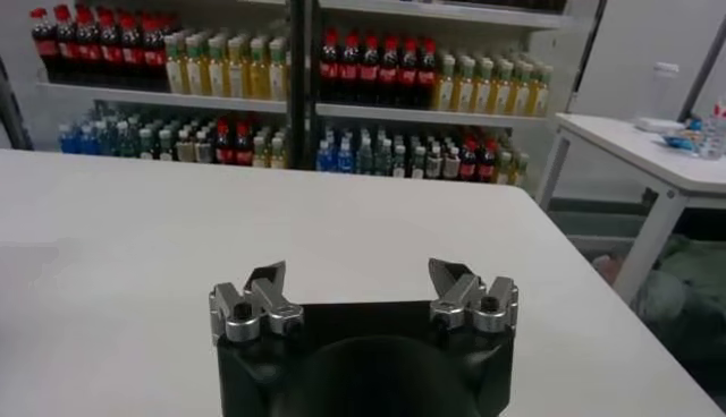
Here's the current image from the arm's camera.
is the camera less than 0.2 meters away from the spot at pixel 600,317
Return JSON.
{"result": false}
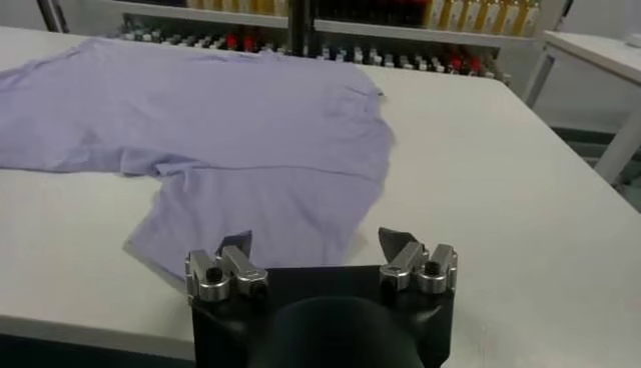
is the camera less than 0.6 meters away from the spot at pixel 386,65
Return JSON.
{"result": false}
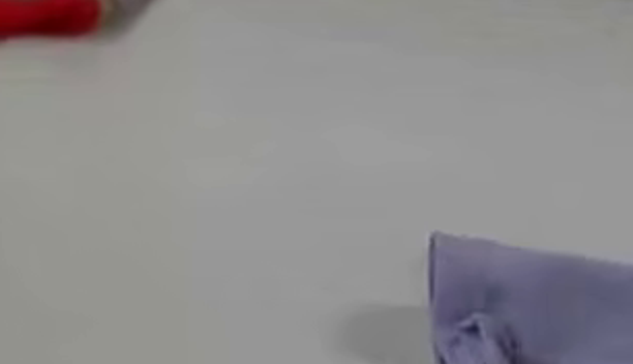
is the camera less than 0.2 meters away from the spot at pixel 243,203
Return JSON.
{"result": false}
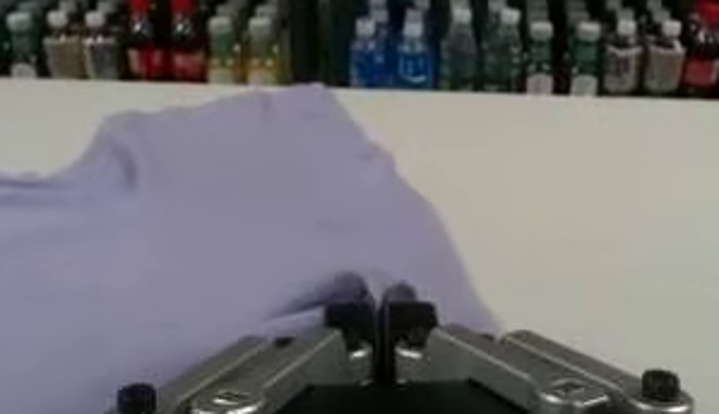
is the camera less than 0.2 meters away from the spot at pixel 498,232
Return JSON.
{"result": false}
